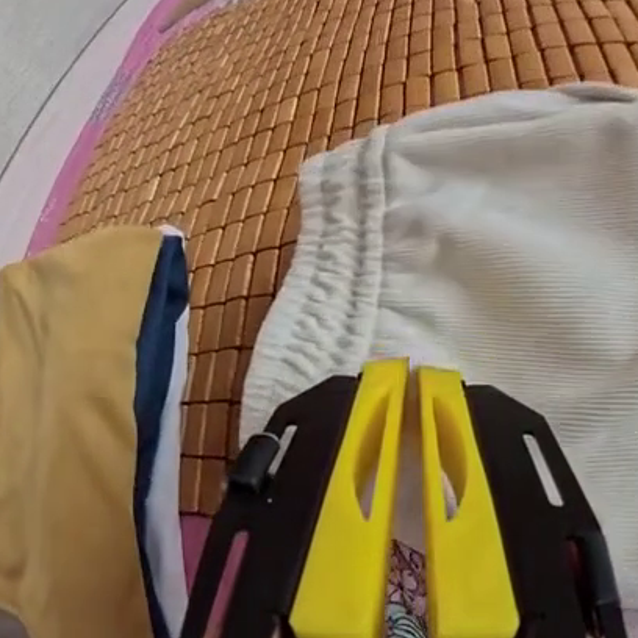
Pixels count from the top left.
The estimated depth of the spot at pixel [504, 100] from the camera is 22.9 centimetres.
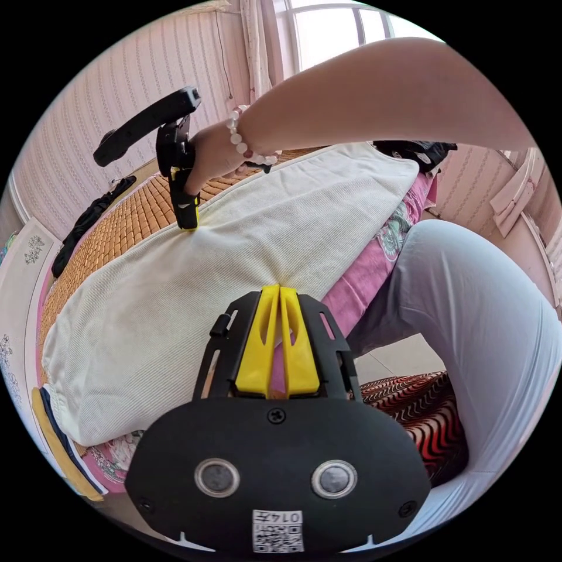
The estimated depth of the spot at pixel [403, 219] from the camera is 30.2 centimetres.
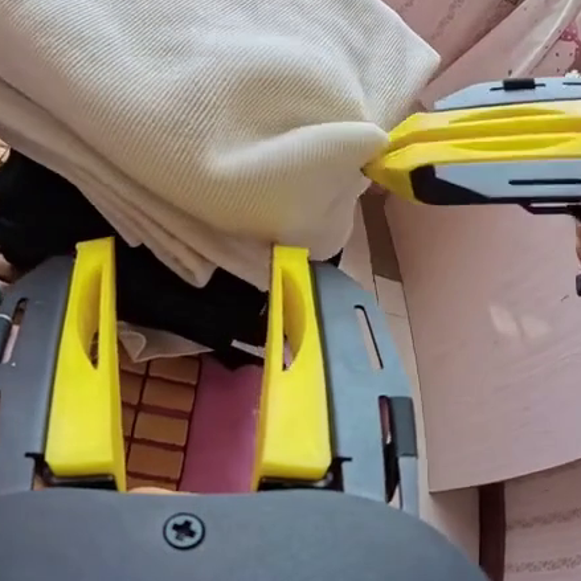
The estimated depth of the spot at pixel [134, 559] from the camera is 4.4 centimetres.
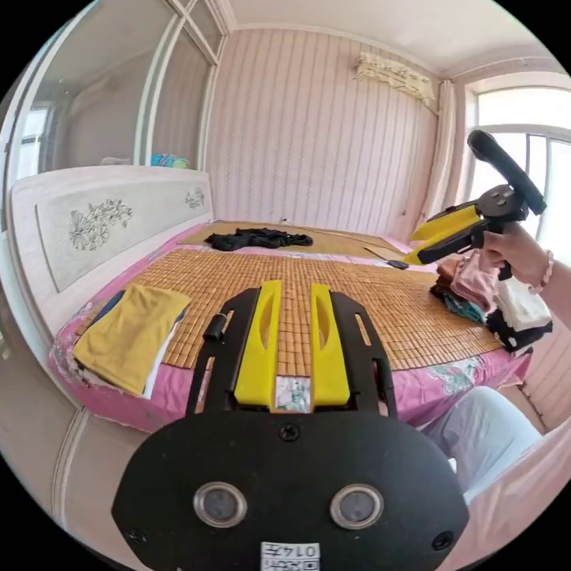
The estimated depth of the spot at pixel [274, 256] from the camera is 145.3 centimetres.
